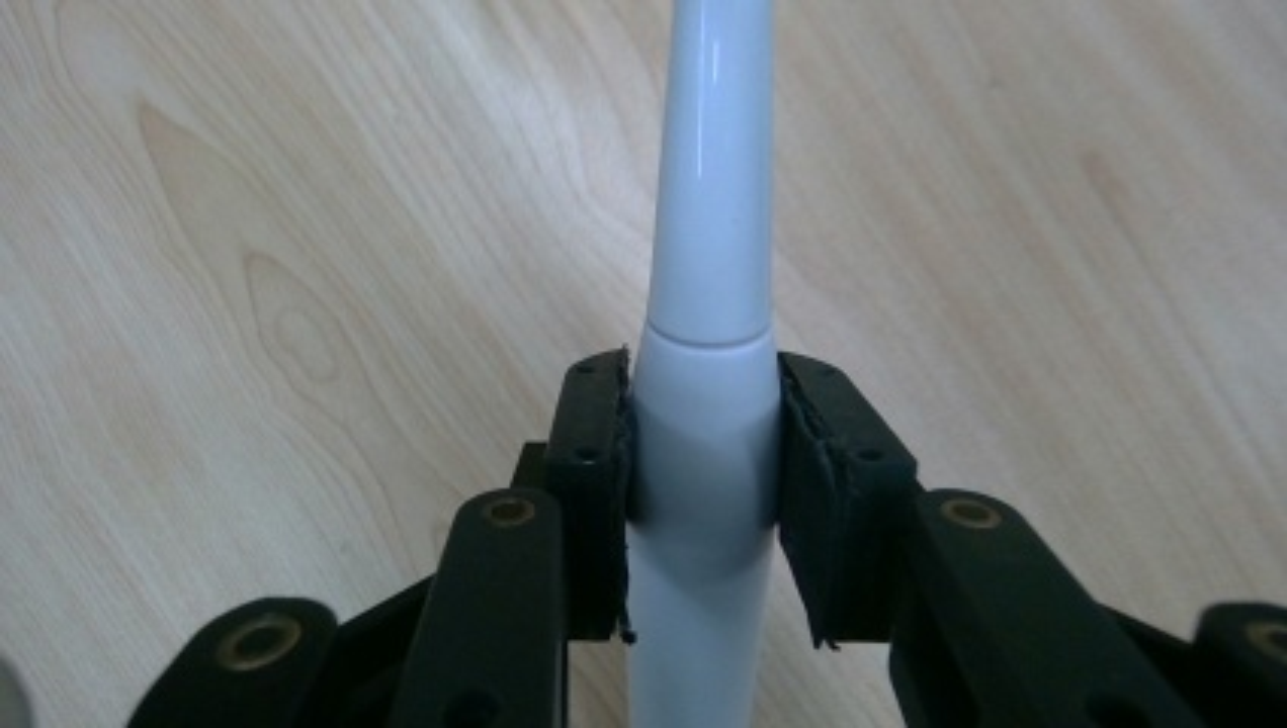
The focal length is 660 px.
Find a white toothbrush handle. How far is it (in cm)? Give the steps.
Position in the image: (699, 441)
Opposite edges: (636, 362), (775, 365)
Span in pixels = √((775 − 636)² + (365 − 362)²) = 139 px
True span ≈ 1.8 cm
Distance = focal length × true span / span in pixels = 660 × 1.8 / 139 = 8.5 cm
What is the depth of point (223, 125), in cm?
19.7
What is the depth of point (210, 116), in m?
0.197
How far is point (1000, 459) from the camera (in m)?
0.193
